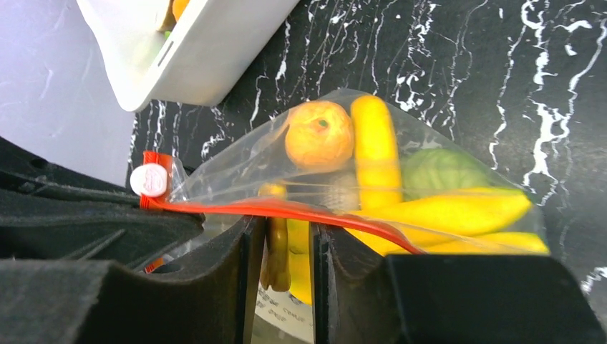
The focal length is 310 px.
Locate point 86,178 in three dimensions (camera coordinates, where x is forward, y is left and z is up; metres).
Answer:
(0.157, 0.111, -0.001)

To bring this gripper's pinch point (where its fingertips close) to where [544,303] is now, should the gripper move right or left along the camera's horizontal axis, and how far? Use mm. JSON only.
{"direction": "right", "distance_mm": 34}

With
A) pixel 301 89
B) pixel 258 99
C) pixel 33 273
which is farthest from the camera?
pixel 258 99

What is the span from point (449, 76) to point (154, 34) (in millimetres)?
484

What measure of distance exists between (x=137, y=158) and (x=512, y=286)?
2.380 ft

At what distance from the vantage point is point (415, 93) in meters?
0.338

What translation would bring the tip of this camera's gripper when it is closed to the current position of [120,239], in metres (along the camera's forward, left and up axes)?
(0.002, 0.082, -0.015)

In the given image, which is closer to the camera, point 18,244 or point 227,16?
point 18,244

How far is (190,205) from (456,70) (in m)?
0.296

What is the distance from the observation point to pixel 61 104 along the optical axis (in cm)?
59.2

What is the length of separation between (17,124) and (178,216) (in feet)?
2.000

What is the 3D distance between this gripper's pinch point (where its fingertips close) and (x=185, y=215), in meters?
0.052

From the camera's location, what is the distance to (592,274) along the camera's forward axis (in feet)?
0.837

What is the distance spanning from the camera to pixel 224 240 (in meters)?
0.101

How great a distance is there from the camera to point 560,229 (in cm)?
26.7

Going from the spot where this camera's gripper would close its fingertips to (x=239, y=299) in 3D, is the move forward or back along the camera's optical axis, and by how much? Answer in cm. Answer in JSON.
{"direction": "back", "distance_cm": 5.8}

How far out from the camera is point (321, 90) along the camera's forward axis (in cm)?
40.6

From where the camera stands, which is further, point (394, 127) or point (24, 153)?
point (394, 127)

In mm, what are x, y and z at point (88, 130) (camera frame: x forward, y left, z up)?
(638, 447, 92)

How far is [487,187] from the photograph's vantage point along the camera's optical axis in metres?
0.288

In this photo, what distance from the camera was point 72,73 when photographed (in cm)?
59.2

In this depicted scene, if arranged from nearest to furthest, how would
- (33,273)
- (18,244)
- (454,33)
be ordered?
(33,273)
(18,244)
(454,33)

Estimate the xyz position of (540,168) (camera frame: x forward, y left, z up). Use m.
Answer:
(0.276, -0.212, 0.006)

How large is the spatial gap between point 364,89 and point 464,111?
11.4 cm

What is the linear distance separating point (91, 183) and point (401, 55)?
0.322 m

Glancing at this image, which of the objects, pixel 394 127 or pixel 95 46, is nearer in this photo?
pixel 394 127

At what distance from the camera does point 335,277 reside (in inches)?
3.31
